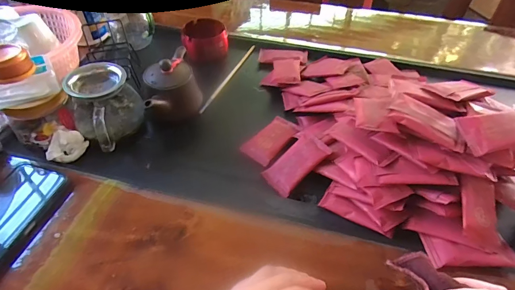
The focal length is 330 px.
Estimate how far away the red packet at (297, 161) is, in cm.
45.0
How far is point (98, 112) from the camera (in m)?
0.421
